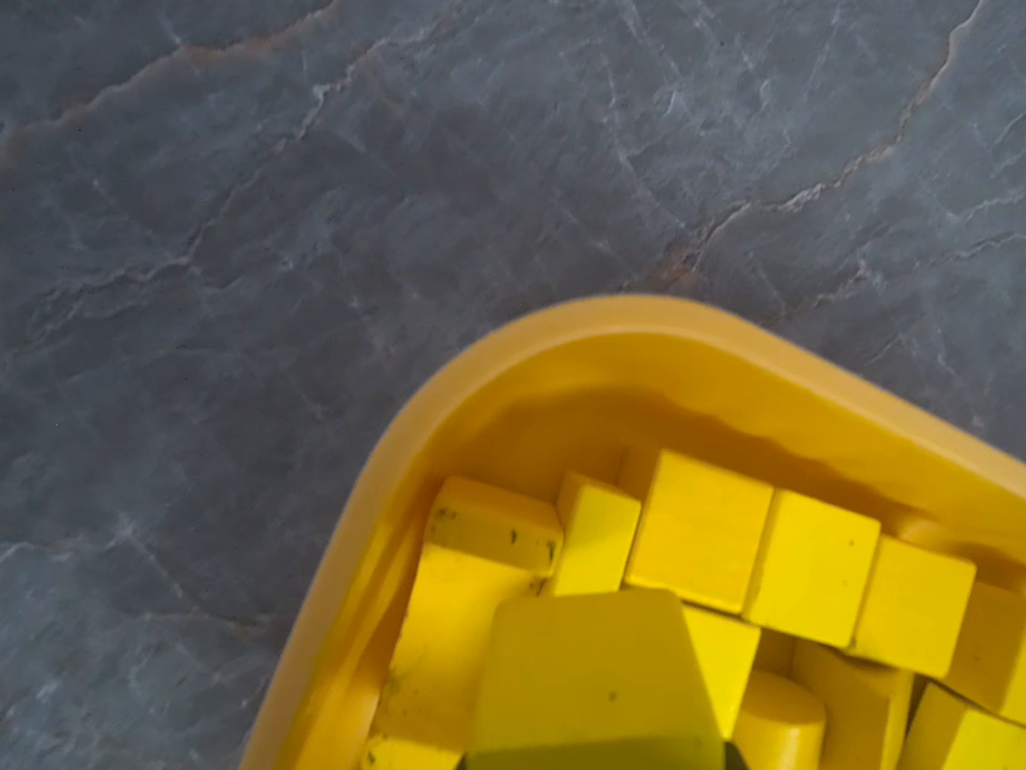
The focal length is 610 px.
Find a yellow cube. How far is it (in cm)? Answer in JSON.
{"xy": [816, 552], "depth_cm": 14.4}
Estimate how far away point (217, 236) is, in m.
0.147
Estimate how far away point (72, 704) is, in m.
0.147
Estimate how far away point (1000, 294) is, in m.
0.189
